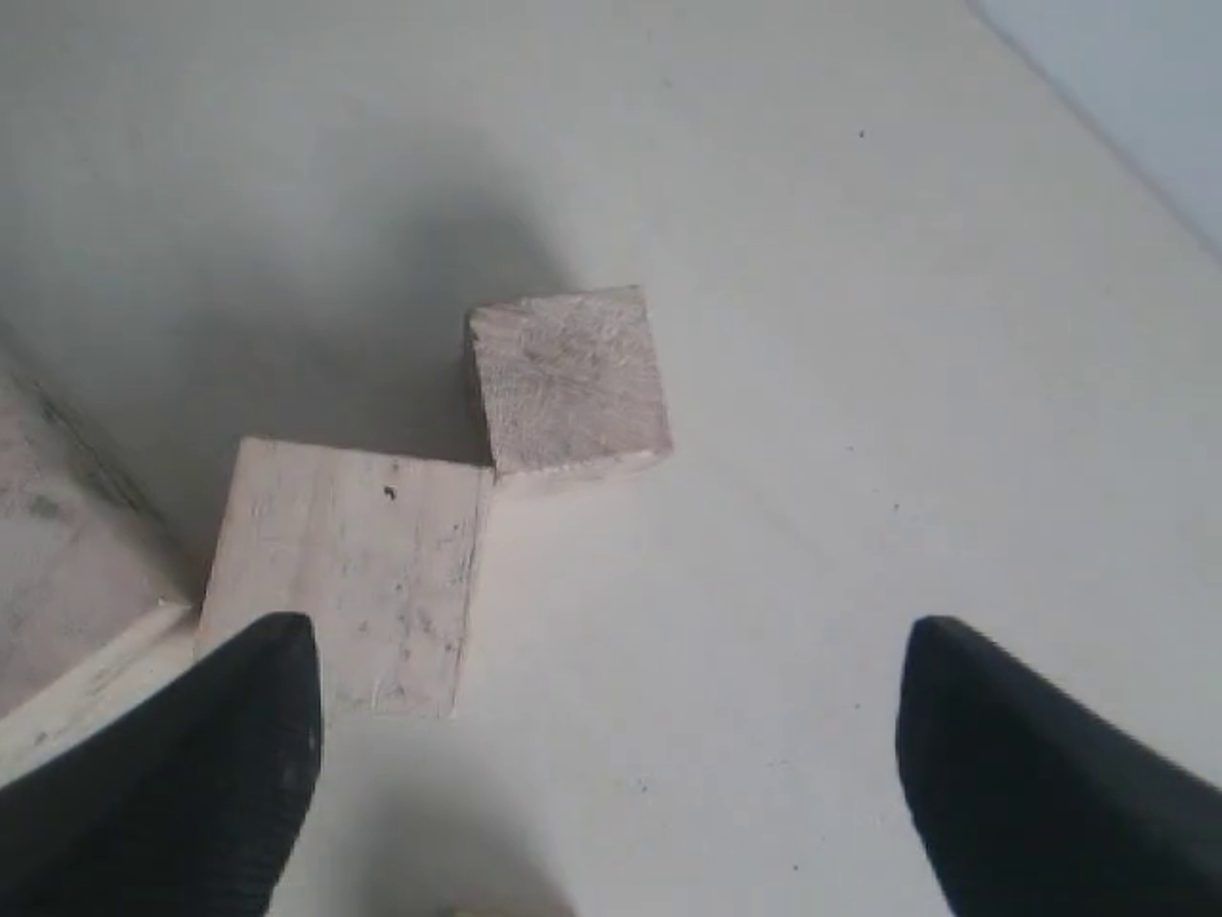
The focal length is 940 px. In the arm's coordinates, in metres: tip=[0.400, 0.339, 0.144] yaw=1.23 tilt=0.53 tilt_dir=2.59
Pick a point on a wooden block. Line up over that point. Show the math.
Wooden block: pixel (354, 539)
Spot straight below the gripper: (526, 614)
Error right in the image ≈ -0.044 m
Error up in the image ≈ 0.019 m
Image right, in the arm's axes = (cos(yaw), sin(yaw)) = (cos(1.23), sin(1.23)) = (0.334, 0.942)
Image up, in the arm's axes = (-sin(yaw), cos(yaw)) = (-0.942, 0.334)
Move = error right * image right + error up * image up = -0.044 * (0.334, 0.942) + 0.019 * (-0.942, 0.334) = (-0.033, -0.035) m
New position = tip + move = (0.400, 0.339) + (-0.033, -0.035) = (0.367, 0.304) m
Length of the move = sqrt((-0.033)^2 + (-0.035)^2) = 0.048 m
Lined up already (within 0.02 m)? 0.048 >= 0.02, so no
